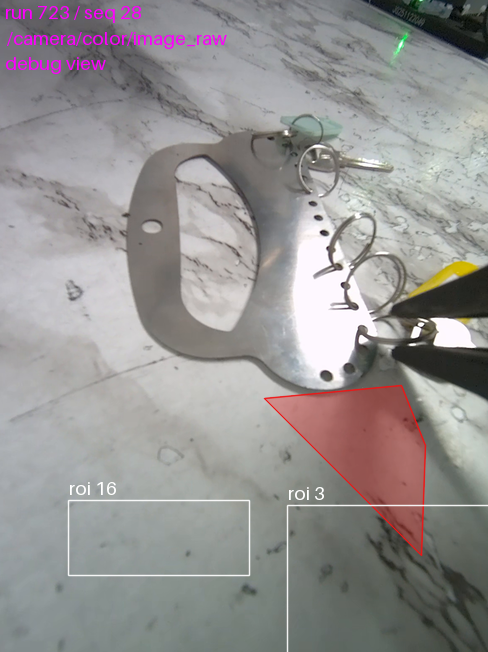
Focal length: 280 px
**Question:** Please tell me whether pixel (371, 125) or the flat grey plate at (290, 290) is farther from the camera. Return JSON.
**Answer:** {"value": "pixel (371, 125)"}

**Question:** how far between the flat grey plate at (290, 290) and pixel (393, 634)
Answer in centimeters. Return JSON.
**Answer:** {"value_cm": 10.0}

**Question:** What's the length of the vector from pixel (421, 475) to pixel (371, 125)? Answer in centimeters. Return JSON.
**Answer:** {"value_cm": 21.6}

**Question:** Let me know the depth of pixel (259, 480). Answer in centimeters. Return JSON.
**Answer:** {"value_cm": 7.6}

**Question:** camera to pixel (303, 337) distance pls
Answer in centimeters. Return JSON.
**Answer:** {"value_cm": 10.2}

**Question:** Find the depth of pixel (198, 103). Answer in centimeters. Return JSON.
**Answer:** {"value_cm": 17.9}

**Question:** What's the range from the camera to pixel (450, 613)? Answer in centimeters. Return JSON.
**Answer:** {"value_cm": 6.6}

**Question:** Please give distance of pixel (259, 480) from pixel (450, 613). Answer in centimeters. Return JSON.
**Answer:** {"value_cm": 5.3}

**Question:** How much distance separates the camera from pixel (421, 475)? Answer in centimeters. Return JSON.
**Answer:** {"value_cm": 8.2}

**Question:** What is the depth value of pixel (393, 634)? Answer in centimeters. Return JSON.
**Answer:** {"value_cm": 6.3}

